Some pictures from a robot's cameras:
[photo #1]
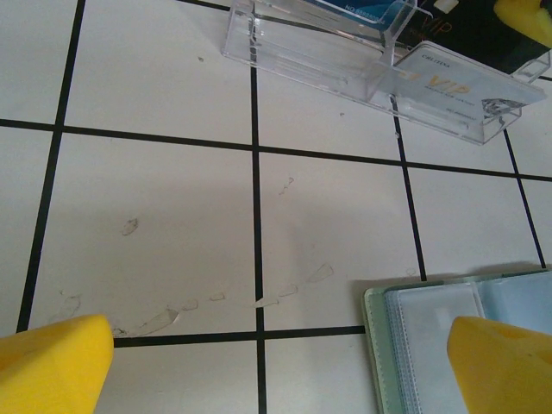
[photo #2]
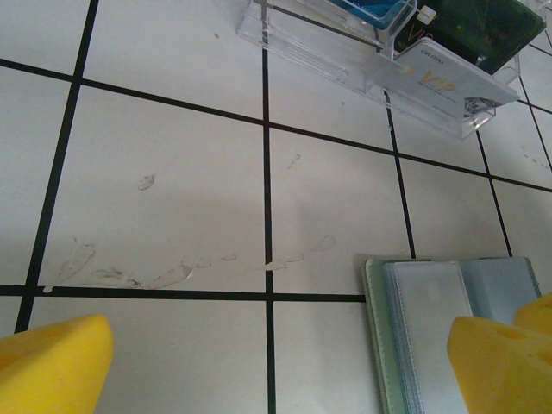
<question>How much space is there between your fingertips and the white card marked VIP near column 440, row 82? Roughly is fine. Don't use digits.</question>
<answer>Two hundred seven millimetres.</answer>
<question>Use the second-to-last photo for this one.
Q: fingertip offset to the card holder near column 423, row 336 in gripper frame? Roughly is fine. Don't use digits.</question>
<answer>Seventy-five millimetres right, sixty-four millimetres down, fifty-eight millimetres forward.</answer>
